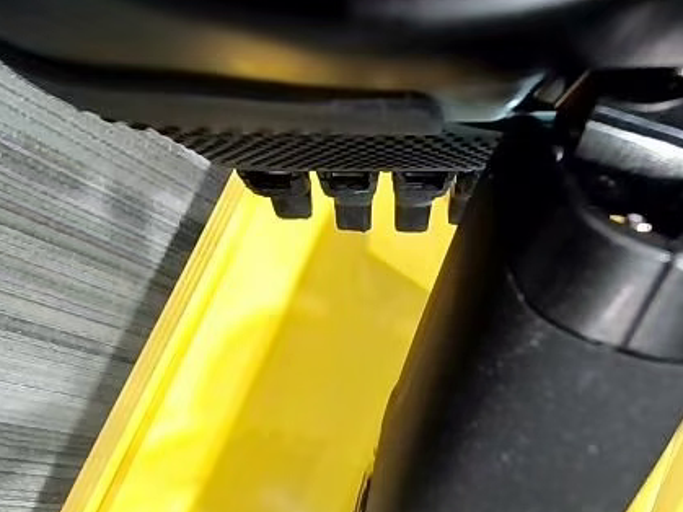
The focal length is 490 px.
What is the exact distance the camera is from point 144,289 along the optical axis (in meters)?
0.65

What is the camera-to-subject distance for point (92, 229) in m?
0.61

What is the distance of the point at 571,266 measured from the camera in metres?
0.07

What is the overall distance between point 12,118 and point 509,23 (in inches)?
24.15

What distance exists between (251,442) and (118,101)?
0.55 m

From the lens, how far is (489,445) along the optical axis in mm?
86

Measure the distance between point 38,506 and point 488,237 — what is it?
0.74 m

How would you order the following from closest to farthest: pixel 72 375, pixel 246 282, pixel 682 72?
1. pixel 682 72
2. pixel 246 282
3. pixel 72 375

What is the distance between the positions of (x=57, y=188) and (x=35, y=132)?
0.197 ft

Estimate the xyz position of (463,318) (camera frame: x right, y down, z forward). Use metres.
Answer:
(0.021, 0.011, 0.083)

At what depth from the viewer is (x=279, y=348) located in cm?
56.2

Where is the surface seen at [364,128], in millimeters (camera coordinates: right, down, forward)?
(4, -19, 74)

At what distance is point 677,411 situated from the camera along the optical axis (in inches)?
2.86

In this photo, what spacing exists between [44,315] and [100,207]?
0.439 feet

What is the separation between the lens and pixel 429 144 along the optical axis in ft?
0.30

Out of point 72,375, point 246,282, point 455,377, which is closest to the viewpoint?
point 455,377

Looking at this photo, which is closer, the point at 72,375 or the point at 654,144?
the point at 654,144

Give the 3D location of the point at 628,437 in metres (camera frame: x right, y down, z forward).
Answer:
(0.047, 0.030, 0.077)

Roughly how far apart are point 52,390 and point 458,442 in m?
0.65

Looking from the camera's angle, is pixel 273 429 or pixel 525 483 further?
pixel 273 429

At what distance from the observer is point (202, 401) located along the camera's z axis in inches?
20.62

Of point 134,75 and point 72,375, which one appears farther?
point 72,375

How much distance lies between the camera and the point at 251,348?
54.5 cm
